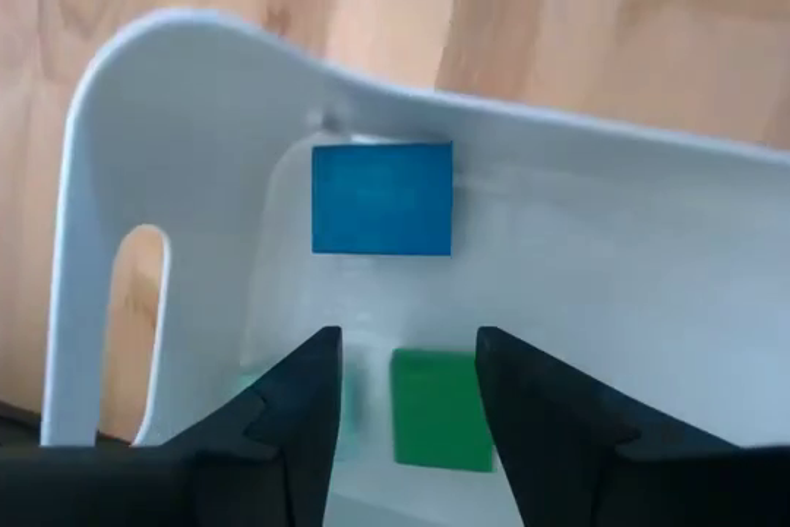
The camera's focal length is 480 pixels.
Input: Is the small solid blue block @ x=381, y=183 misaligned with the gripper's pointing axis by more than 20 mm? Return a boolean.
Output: true
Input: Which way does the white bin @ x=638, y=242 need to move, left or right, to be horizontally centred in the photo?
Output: left
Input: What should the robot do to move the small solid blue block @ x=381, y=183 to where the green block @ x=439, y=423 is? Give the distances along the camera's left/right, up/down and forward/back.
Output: right: 18 mm, down: 70 mm, forward: 14 mm
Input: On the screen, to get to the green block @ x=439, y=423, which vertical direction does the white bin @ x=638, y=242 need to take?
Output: down
